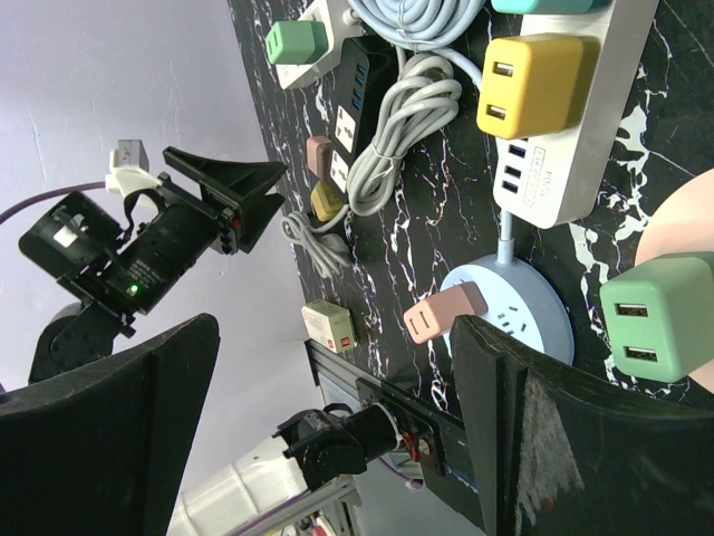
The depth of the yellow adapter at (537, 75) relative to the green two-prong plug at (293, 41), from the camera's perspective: closer.
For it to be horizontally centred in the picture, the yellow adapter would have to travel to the left.
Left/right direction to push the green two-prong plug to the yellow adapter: right.
